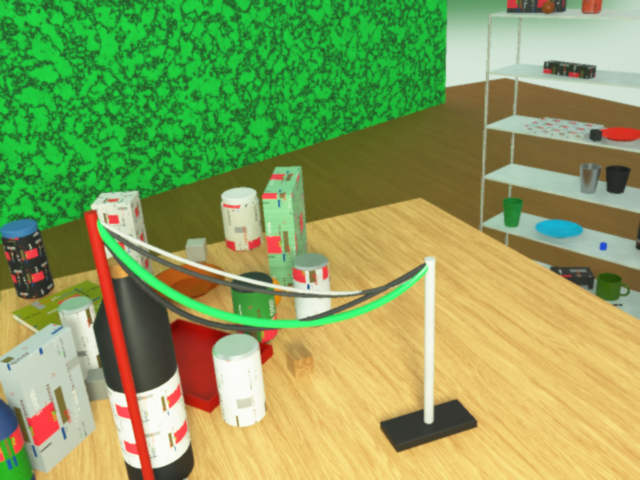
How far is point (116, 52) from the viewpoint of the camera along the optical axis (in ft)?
12.08

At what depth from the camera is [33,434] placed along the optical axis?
33.51 inches

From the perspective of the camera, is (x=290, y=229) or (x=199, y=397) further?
(x=290, y=229)

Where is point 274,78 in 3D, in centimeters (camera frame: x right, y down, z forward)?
(-31.6, -112.3, 451.3)

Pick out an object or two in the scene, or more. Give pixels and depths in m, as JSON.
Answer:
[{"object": "box", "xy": [284, 221], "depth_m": 1.269}, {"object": "block", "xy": [96, 385], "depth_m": 1.006}]

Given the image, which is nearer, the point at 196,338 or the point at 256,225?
the point at 196,338

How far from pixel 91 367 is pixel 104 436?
152 mm

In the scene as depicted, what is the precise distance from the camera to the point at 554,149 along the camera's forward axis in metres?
4.45

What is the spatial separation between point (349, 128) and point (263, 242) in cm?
375.1

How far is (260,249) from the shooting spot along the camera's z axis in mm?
1503

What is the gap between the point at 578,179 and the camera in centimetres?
260.7

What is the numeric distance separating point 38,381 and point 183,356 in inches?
11.75

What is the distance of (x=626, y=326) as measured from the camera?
1118mm

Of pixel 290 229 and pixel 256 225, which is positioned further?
pixel 256 225

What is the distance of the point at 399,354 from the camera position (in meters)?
1.08

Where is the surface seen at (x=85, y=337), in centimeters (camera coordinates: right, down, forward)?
(-37.3, 15.5, 103.3)

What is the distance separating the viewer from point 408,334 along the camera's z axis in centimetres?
113.6

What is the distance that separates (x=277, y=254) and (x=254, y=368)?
420mm
